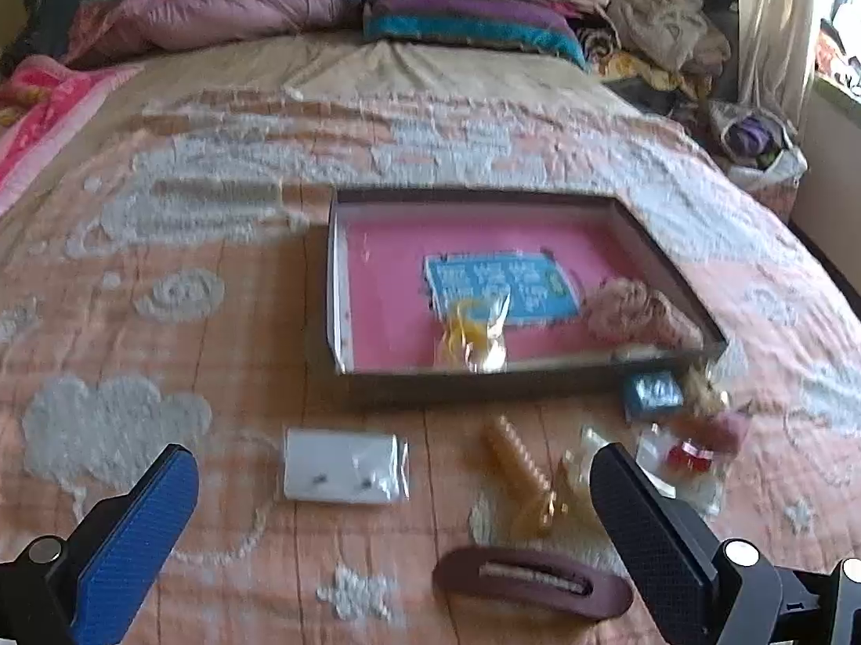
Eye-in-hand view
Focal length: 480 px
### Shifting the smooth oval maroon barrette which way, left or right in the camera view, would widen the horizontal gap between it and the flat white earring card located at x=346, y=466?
right

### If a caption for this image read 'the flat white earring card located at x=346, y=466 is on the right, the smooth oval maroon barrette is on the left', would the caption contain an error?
yes

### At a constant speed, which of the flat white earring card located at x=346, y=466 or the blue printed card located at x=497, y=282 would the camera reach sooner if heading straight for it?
the flat white earring card

